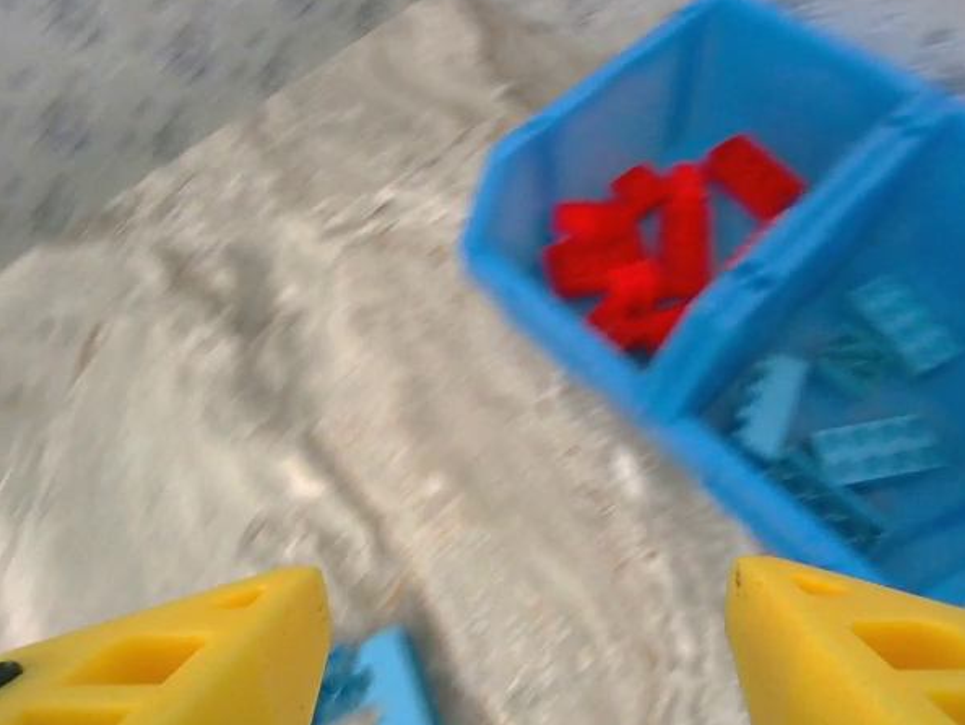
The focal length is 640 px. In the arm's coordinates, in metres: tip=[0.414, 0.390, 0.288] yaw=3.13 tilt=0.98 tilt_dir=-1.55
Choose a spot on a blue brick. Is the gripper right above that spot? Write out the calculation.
Blue brick: at (923, 342)
Going straight down, the gripper lands at: (550, 685)
Error right in the picture ≈ 0.230 m
Error up in the picture ≈ 0.175 m
Picture right, in the arm's axes = (cos(yaw), sin(yaw)) = (cos(3.13), sin(3.13)) = (-1.000, 0.012)
Picture up, in the arm's axes = (-sin(yaw), cos(yaw)) = (-0.012, -1.000)
Move = error right × picture right + error up × picture up = 0.230 × (-1.000, 0.012) + 0.175 × (-0.012, -1.000) = (-0.232, -0.172) m
Target = tip + move = (0.414, 0.390) + (-0.232, -0.172) = (0.182, 0.218) m
Distance to move = √((-0.232)² + (-0.172)²) = 0.289 m
Lined up (within 0.02 m)? 0.289 ≥ 0.02, so no
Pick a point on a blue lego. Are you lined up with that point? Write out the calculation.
Blue lego: at (767, 402)
Going straight down, the gripper lands at: (550, 685)
Error right in the picture ≈ 0.126 m
Error up in the picture ≈ 0.134 m
Picture right, in the arm's axes = (cos(yaw), sin(yaw)) = (cos(3.13), sin(3.13)) = (-1.000, 0.012)
Picture up, in the arm's axes = (-sin(yaw), cos(yaw)) = (-0.012, -1.000)
Move = error right × picture right + error up × picture up = 0.126 × (-1.000, 0.012) + 0.134 × (-0.012, -1.000) = (-0.128, -0.132) m
Target = tip + move = (0.414, 0.390) + (-0.128, -0.132) = (0.286, 0.258) m
Distance to move = √((-0.128)² + (-0.132)²) = 0.184 m
Lined up (within 0.02 m)? 0.184 ≥ 0.02, so no
